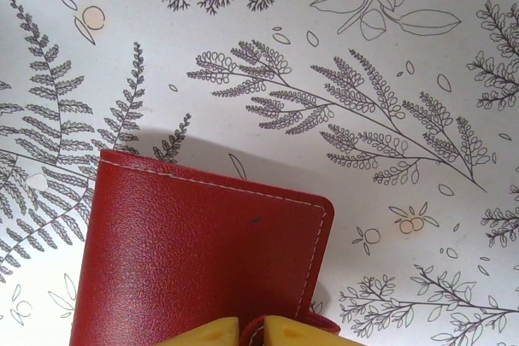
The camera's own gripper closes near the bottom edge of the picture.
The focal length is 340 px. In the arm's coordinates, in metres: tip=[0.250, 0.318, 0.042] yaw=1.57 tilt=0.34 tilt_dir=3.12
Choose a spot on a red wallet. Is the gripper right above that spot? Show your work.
Red wallet: pixel (191, 248)
Spot straight below the gripper: (251, 322)
Error right in the picture ≈ -0.018 m
Error up in the picture ≈ 0.022 m
Picture right, in the arm's axes = (cos(yaw), sin(yaw)) = (cos(1.57), sin(1.57)) = (0.001, 1.000)
Picture up, in the arm's axes = (-sin(yaw), cos(yaw)) = (-1.000, 0.001)
Move = error right · picture right + error up · picture up = -0.018 · (0.001, 1.000) + 0.022 · (-1.000, 0.001) = (-0.022, -0.018) m
Goal = tip + move = (0.250, 0.318) + (-0.022, -0.018) = (0.228, 0.300) m
Distance to move = √((-0.022)² + (-0.018)²) = 0.028 m
Lined up (within 0.02 m)? 0.028 ≥ 0.02, so no
